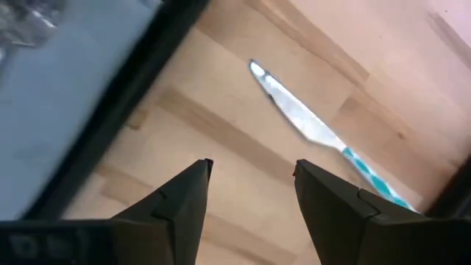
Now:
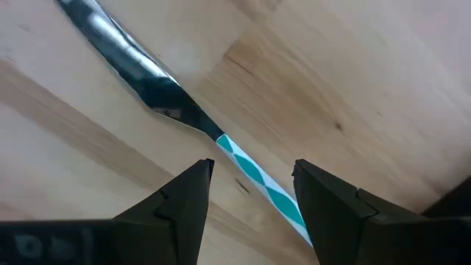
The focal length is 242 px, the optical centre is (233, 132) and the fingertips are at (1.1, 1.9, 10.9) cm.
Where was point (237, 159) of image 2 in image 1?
[355, 161]
